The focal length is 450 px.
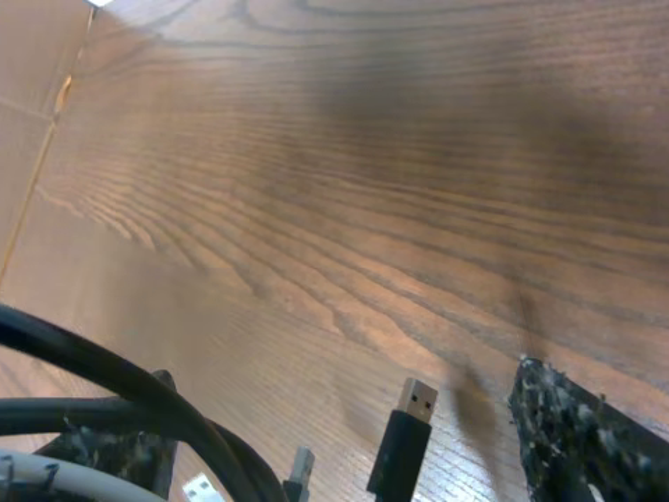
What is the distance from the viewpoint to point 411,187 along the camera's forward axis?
9.95 inches

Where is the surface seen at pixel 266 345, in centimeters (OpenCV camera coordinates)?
(-4.5, 6.2, 30.0)

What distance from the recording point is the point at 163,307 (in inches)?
15.64

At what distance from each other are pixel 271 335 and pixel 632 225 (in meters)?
0.212

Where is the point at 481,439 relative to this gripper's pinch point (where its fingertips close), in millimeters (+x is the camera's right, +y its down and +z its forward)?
(64, 48, 102)

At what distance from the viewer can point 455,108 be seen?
0.246 metres

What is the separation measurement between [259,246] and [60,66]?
704 mm

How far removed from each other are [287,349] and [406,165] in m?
0.134

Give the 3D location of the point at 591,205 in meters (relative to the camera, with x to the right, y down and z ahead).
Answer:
(0.108, -0.019, 0.190)

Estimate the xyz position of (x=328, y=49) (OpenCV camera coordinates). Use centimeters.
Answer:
(-0.5, -14.8, 33.0)

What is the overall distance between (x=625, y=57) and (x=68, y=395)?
0.561 m

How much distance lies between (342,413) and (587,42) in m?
0.221

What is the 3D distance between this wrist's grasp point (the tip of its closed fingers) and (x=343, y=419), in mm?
162

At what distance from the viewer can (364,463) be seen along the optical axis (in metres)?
0.232

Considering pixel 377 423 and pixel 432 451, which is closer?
pixel 432 451

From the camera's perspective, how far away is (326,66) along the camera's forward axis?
1.073 ft

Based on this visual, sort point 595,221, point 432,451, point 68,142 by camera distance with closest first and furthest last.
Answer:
point 595,221
point 432,451
point 68,142

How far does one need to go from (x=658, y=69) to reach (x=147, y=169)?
455 millimetres

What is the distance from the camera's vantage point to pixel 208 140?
1.366 feet

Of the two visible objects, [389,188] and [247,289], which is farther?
[247,289]

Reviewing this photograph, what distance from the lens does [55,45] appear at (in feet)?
2.543

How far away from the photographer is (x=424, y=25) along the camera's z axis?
10.82 inches

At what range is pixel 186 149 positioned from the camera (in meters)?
0.439

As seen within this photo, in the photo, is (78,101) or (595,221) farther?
(78,101)

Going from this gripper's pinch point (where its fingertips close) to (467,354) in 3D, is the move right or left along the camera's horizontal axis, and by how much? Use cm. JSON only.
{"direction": "right", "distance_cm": 6.2}

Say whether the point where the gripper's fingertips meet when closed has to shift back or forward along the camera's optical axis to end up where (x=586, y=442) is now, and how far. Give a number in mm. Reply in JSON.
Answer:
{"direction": "back", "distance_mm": 30}

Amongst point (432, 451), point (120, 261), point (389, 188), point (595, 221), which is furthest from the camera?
point (120, 261)
